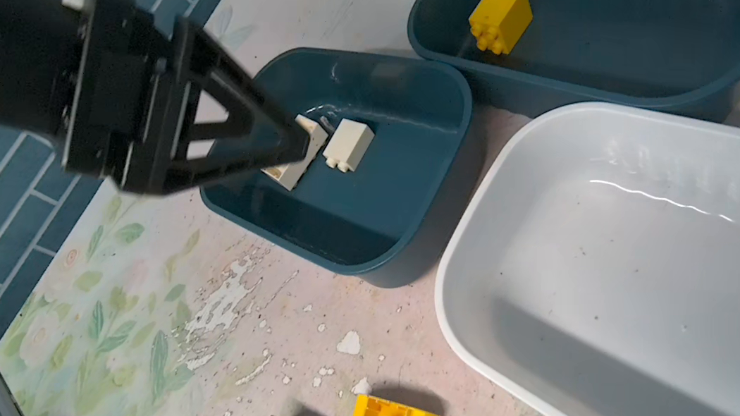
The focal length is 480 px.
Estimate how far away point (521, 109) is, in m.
0.36
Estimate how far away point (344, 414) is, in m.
0.35
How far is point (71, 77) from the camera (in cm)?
17.6
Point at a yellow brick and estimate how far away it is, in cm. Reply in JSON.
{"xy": [500, 17], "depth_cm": 38.0}
